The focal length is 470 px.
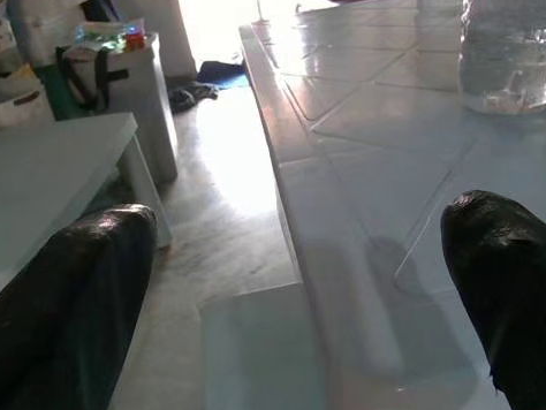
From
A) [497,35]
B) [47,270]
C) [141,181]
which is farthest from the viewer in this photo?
[141,181]

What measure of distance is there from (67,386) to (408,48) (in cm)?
49.0

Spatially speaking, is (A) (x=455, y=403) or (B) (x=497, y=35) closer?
(A) (x=455, y=403)

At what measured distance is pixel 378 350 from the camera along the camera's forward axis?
0.15 m

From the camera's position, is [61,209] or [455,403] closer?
[455,403]

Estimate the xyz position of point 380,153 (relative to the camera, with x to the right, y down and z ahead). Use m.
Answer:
(0.064, -0.031, 0.274)

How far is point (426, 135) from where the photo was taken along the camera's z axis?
288 mm

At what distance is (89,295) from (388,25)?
60.4 centimetres

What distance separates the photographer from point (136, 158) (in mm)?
1254

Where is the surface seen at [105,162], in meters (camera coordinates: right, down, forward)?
(-0.374, -0.095, 1.036)

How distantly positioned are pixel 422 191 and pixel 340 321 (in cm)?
9.9

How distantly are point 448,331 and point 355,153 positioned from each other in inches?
5.66

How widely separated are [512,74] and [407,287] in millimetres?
185

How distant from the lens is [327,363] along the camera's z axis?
15.6cm

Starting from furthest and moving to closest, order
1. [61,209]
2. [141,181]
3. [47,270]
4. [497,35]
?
[141,181] → [61,209] → [497,35] → [47,270]

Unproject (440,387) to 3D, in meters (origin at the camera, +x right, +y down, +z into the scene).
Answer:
(0.051, 0.055, 0.141)

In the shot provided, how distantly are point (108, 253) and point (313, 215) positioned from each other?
157 millimetres

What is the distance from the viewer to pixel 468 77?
0.30m

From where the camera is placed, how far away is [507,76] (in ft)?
0.94

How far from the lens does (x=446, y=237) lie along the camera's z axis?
98 millimetres

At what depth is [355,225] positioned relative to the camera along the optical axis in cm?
21.4

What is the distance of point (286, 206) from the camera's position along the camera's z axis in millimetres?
238

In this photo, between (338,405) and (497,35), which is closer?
(338,405)
